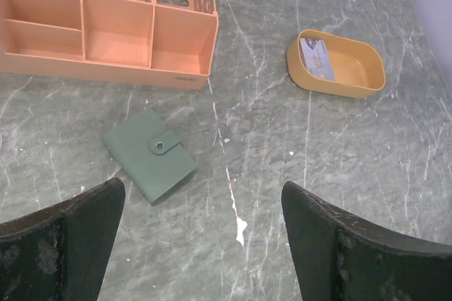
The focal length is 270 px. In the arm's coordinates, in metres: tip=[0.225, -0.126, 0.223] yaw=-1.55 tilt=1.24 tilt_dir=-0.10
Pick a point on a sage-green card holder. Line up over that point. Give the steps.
Sage-green card holder: pixel (154, 159)
Going straight down, the gripper lands at: (152, 217)
Gap right in the picture ≈ -0.006 m
Gap up in the picture ≈ 0.071 m
Picture right, in the arm's axes = (cos(yaw), sin(yaw)) = (cos(-1.55), sin(-1.55)) = (0.021, -1.000)
Picture up, in the arm's axes = (-sin(yaw), cos(yaw)) = (1.000, 0.021)
Move = gap right × picture right + gap up × picture up = -0.006 × (0.021, -1.000) + 0.071 × (1.000, 0.021) = (0.071, 0.007) m
Goal = tip + move = (0.225, -0.126) + (0.071, 0.007) = (0.296, -0.119) m
Length of the move = √(0.071² + 0.007²) = 0.071 m
Lined up to begin with (within 0.02 m)? 0.071 ≥ 0.02, so no
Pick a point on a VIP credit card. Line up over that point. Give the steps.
VIP credit card: pixel (318, 65)
Going straight down, the gripper lands at: (152, 217)
Gap right in the picture ≈ 0.260 m
Gap up in the picture ≈ 0.265 m
Picture right, in the arm's axes = (cos(yaw), sin(yaw)) = (cos(-1.55), sin(-1.55)) = (0.021, -1.000)
Picture up, in the arm's axes = (-sin(yaw), cos(yaw)) = (1.000, 0.021)
Move = gap right × picture right + gap up × picture up = 0.260 × (0.021, -1.000) + 0.265 × (1.000, 0.021) = (0.270, -0.254) m
Goal = tip + move = (0.225, -0.126) + (0.270, -0.254) = (0.495, -0.380) m
Length of the move = √(0.270² + (-0.254)²) = 0.371 m
Lined up to begin with (within 0.02 m)? 0.371 ≥ 0.02, so no
